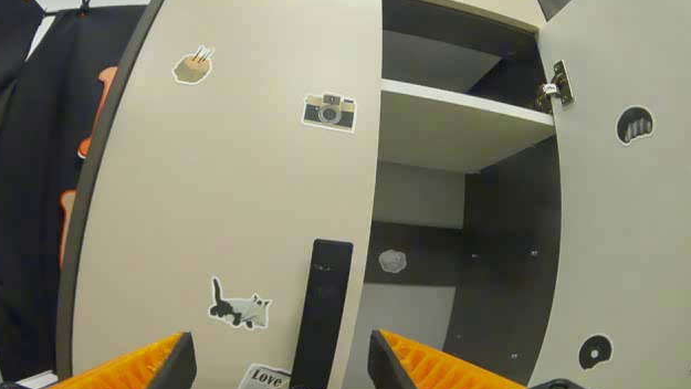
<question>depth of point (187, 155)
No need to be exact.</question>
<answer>That's 287 mm.</answer>
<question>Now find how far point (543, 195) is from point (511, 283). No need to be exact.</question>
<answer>Around 152 mm, point to point.</answer>
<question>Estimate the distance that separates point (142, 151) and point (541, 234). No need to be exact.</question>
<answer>That's roughly 481 mm.</answer>
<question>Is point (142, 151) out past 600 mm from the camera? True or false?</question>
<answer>False</answer>
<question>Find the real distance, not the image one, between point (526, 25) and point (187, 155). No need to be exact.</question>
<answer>Roughly 482 mm.</answer>
